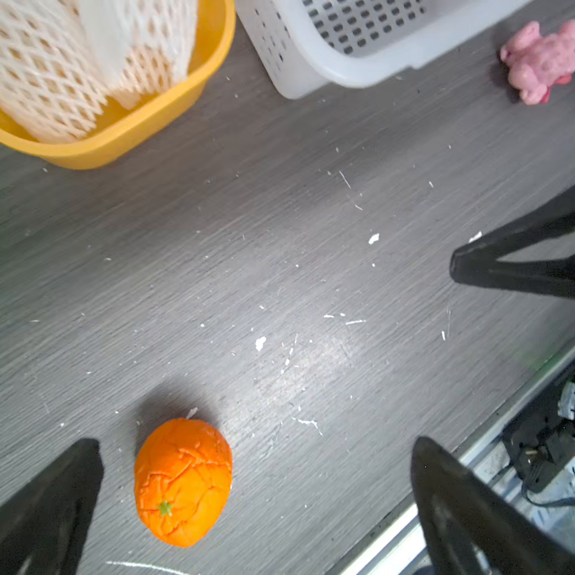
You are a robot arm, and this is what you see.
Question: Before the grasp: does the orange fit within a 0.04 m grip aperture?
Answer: No

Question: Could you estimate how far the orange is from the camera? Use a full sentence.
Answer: The camera sees the orange at a depth of 0.188 m.

